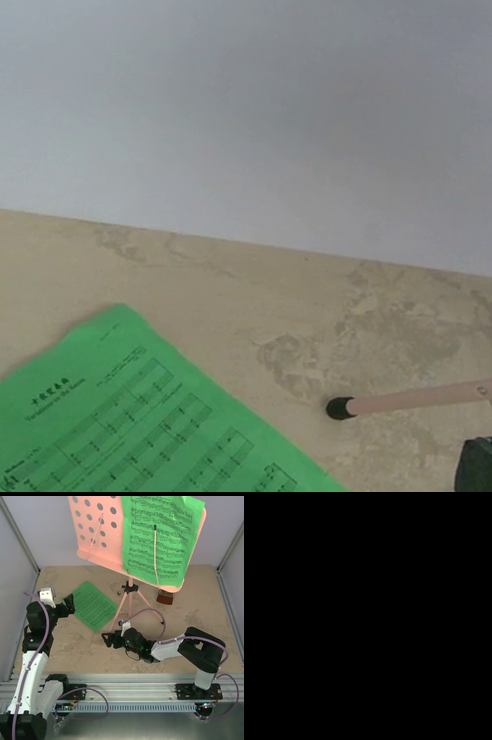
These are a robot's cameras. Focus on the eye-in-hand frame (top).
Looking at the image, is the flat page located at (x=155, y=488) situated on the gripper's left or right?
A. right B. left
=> B
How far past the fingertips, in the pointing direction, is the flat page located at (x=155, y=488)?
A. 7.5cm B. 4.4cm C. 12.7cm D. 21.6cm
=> D
